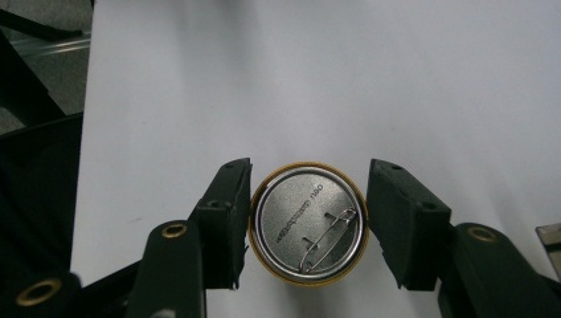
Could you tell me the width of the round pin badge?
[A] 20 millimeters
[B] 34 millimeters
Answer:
B
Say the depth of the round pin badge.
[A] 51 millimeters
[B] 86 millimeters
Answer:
B
